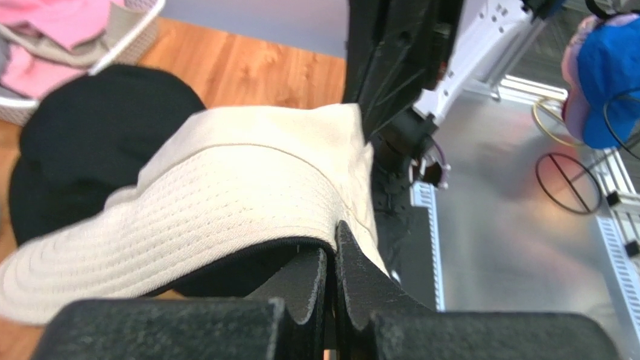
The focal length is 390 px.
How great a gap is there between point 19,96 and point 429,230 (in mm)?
646

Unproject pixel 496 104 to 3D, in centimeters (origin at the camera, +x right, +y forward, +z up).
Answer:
(39.6, 86.3, 17.1)

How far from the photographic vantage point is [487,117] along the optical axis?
2.724 ft

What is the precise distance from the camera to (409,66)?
0.826 ft

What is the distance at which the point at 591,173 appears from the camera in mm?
791

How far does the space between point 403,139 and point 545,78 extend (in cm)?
209.1

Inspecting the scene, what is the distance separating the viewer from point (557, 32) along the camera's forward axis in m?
2.57

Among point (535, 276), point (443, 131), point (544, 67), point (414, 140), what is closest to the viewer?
point (414, 140)

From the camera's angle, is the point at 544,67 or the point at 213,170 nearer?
the point at 213,170

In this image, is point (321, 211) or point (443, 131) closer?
point (321, 211)

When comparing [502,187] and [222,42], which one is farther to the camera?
[222,42]

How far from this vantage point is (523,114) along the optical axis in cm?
85.8

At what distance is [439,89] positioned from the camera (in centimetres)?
55.4

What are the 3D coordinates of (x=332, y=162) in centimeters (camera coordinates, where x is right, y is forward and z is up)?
(0.5, 13.8, 0.6)

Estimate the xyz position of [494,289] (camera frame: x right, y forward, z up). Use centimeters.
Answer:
(27.8, 61.2, -17.4)

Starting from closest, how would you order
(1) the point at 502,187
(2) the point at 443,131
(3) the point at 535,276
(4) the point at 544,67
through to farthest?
(3) the point at 535,276 → (1) the point at 502,187 → (2) the point at 443,131 → (4) the point at 544,67

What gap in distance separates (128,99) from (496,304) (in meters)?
0.57

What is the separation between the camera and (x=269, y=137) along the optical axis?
4.91 inches

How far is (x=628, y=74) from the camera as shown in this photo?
646 millimetres

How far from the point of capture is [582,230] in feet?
2.34

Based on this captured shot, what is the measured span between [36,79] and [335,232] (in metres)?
0.64

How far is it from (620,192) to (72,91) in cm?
91.9

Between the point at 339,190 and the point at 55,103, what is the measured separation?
33.6 cm
